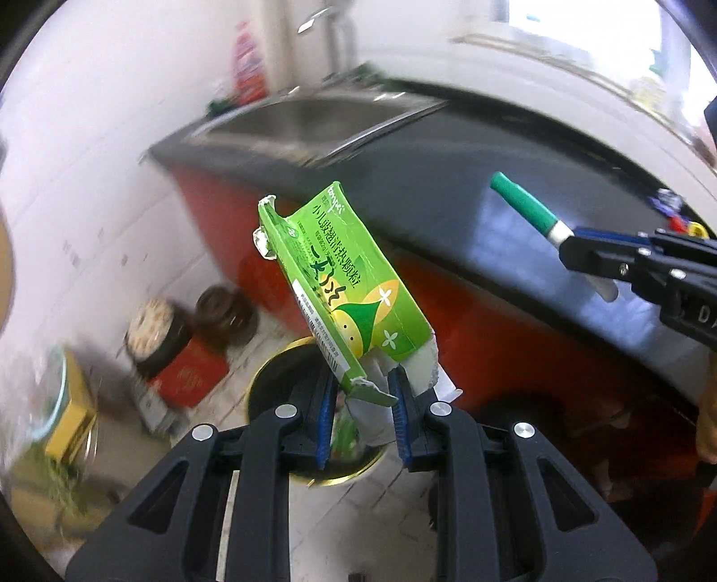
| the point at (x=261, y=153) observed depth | 34.7 cm |
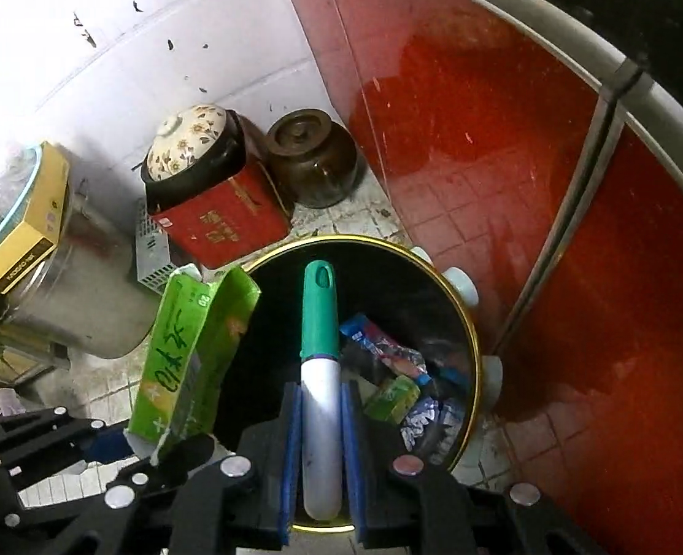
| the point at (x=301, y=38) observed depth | 76.3 cm |
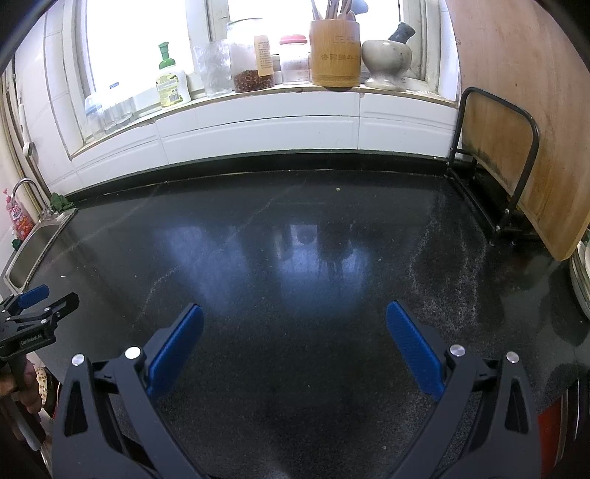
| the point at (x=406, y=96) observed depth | 33.1 cm |
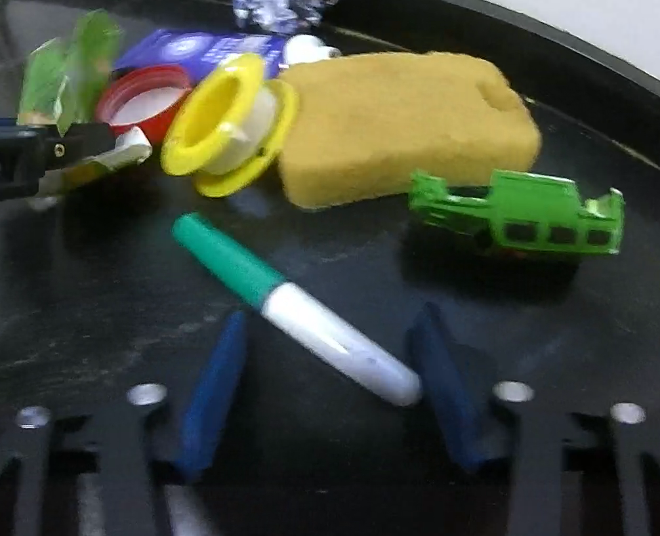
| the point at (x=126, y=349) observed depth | 12.8 cm |
